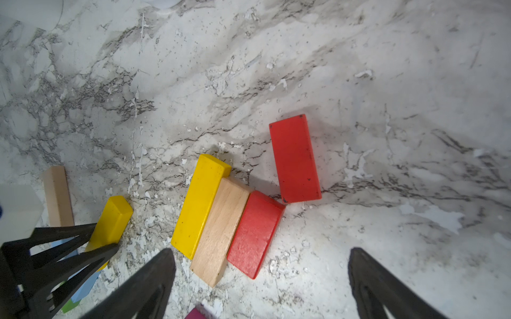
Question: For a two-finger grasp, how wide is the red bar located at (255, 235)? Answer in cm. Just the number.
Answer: 3.1

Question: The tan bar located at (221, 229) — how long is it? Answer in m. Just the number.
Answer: 0.093

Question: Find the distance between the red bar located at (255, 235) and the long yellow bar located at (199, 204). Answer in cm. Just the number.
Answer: 6.0

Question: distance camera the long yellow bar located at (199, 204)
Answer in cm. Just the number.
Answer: 16.8

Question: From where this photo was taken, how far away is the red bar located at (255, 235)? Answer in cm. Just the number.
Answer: 14.9

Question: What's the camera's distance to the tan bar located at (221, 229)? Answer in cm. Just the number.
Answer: 16.0

